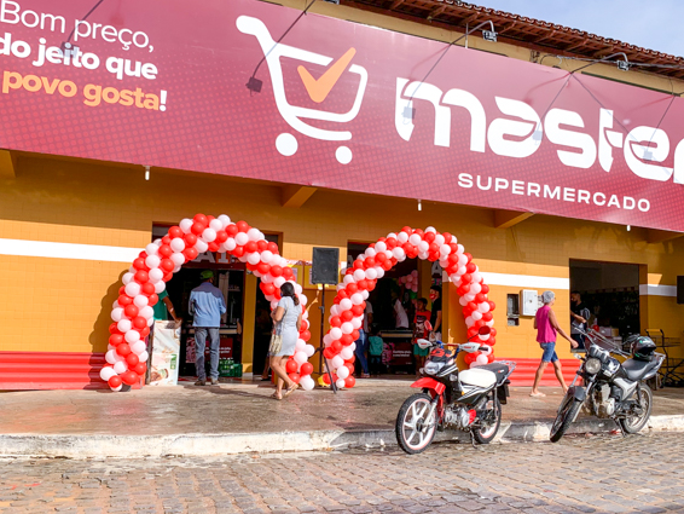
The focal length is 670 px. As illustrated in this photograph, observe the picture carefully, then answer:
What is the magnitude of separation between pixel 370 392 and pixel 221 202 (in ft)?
13.9

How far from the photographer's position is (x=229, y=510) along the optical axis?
476 cm

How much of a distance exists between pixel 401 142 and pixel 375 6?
2956mm

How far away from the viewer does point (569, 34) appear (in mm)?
13679

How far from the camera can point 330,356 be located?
11.4 m

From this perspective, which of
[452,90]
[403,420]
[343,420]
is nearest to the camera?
[403,420]

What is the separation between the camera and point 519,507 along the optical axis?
15.6 feet

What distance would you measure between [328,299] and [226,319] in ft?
7.60

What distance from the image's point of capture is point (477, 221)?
13824mm

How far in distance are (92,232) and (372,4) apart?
664cm

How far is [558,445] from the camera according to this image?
7590mm

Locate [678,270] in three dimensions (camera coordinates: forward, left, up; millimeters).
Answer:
(15788, -8211, -320)

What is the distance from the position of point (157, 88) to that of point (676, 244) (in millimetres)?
12384

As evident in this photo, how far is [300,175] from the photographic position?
11158mm

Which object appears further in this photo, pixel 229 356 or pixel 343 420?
pixel 229 356

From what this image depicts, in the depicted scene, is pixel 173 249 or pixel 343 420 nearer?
pixel 343 420

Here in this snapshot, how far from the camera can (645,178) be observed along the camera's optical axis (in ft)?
45.9

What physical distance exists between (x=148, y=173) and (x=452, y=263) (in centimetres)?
562

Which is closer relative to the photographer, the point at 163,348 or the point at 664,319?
the point at 163,348

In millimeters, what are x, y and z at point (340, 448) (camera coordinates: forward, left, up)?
(7381, 15, -2107)

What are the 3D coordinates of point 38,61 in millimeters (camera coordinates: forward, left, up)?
(9867, 4280, 2767)

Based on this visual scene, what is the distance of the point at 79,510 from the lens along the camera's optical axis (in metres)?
4.83

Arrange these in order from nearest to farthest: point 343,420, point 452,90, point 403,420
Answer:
point 403,420 < point 343,420 < point 452,90
